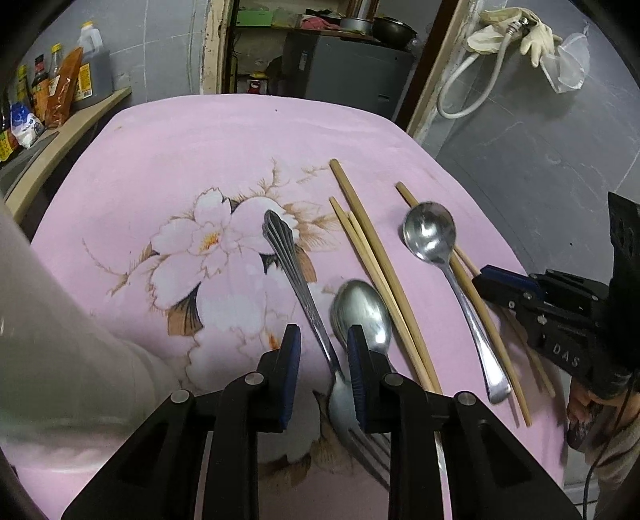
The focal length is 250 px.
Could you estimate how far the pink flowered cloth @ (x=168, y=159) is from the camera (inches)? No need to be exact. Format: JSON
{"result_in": 7}

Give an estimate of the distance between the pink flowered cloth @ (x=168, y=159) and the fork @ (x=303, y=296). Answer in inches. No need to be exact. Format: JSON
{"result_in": 7}

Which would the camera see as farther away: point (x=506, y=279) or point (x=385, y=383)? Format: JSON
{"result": "point (x=506, y=279)"}

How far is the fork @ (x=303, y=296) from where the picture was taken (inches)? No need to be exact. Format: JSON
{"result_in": 5}

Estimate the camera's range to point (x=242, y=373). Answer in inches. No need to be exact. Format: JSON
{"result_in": 4}

